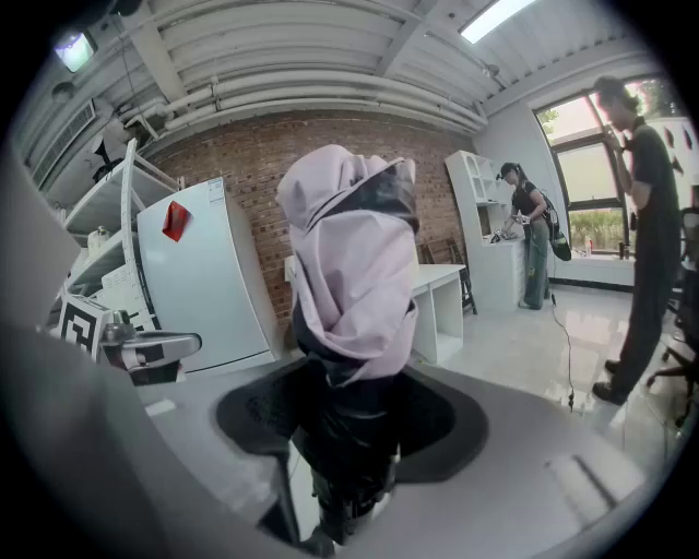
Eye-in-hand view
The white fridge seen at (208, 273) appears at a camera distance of 0.577 m.
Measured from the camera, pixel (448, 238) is 1.783 m away.
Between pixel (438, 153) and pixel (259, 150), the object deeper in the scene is pixel (438, 153).
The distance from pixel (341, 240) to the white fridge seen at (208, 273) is 0.792 m.
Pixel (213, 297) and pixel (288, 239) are 0.762 m apart.
